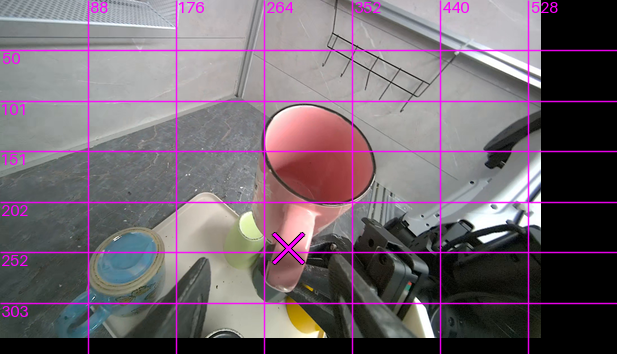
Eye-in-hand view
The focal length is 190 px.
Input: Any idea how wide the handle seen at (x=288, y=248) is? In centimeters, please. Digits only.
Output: 1.9
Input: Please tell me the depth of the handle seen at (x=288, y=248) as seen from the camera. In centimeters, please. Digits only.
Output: 10.6
